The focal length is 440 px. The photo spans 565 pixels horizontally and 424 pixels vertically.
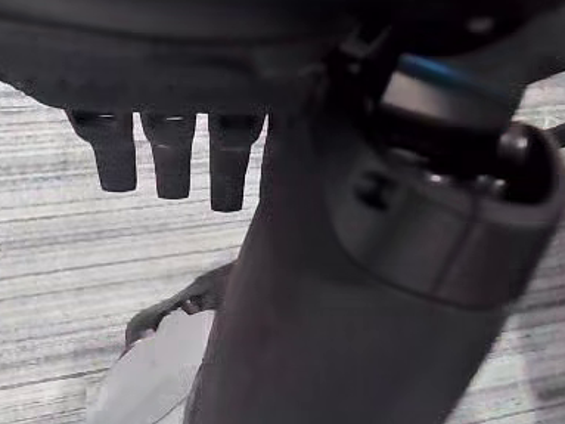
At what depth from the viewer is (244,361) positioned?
0.293 ft

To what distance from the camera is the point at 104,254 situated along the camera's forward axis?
1.699 feet

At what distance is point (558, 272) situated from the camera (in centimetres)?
68.4

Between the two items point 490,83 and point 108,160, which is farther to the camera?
point 108,160

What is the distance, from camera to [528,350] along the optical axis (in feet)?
2.21

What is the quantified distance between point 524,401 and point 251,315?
71.1 cm

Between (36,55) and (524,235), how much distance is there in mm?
67

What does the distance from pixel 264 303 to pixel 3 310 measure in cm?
50.7

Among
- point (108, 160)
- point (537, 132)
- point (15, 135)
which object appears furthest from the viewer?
point (15, 135)

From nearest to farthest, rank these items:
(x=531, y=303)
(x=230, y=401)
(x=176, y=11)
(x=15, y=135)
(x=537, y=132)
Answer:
1. (x=176, y=11)
2. (x=537, y=132)
3. (x=230, y=401)
4. (x=15, y=135)
5. (x=531, y=303)

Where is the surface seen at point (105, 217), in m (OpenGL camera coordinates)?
(-0.218, -0.007, -0.524)

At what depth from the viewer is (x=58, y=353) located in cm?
48.5

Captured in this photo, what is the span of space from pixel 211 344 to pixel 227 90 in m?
0.07

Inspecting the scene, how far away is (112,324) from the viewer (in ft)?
1.68

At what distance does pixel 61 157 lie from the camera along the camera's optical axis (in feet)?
1.69

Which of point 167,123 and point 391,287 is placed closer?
point 391,287

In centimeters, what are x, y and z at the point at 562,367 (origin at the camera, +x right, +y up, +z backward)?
(39.7, -22.2, -68.7)

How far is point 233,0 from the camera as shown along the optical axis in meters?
0.05

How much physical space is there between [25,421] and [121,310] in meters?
0.16

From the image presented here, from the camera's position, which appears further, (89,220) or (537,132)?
(89,220)

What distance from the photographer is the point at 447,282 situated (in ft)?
0.21

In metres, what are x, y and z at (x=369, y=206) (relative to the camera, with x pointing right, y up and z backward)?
(0.012, 0.001, -0.063)

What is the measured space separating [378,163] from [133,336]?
510 mm
